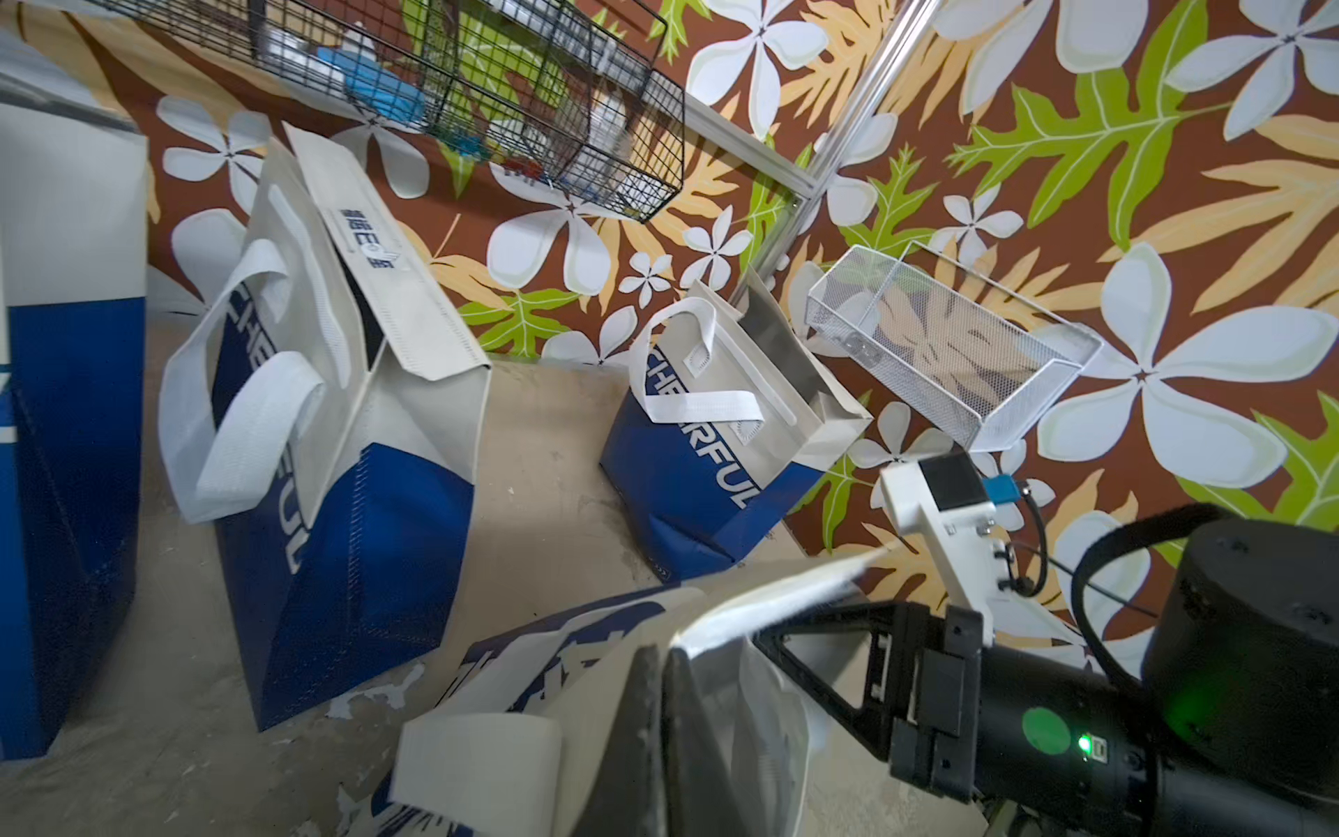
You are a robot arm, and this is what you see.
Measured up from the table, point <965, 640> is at 29.6 cm.
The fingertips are 31.3 cm off the table.
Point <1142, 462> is 35.1 cm above the table.
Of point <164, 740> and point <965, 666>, point <164, 740> is lower.
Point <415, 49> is 30.1 cm above the table.
